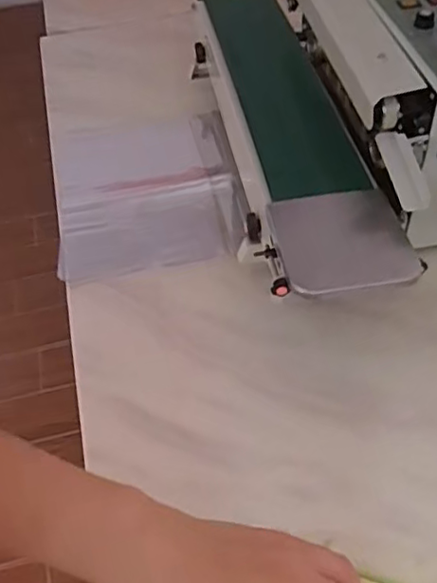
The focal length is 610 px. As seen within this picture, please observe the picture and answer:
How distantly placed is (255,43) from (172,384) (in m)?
0.695

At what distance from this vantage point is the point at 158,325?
0.859m

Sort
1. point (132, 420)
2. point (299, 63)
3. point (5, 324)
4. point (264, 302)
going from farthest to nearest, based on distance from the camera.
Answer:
point (5, 324)
point (299, 63)
point (264, 302)
point (132, 420)

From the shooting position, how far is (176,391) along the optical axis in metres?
0.772

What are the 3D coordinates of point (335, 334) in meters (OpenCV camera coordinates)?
(0.157, 0.057, 0.819)

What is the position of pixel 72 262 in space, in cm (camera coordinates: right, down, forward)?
(-24.0, -4.8, 102.0)

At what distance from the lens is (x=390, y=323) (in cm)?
82.1

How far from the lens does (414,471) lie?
676 mm

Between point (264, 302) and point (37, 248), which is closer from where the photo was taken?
point (264, 302)

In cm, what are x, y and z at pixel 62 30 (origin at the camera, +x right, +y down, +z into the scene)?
(-34.3, -57.3, 137.3)

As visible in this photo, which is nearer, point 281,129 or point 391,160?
point 391,160

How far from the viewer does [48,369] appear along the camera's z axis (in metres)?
1.643

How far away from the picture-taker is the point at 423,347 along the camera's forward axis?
0.791 metres

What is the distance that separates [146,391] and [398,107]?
1.545ft

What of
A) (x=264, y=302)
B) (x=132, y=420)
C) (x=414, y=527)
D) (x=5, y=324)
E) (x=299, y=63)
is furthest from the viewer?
(x=5, y=324)

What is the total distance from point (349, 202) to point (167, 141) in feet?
1.685

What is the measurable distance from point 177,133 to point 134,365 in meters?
0.559

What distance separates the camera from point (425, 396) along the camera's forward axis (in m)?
0.746

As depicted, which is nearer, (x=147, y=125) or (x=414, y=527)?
(x=414, y=527)

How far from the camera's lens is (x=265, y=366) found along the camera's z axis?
791 mm

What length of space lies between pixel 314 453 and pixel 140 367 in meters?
0.252

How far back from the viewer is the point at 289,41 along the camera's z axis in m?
1.109

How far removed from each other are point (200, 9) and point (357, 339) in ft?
2.430
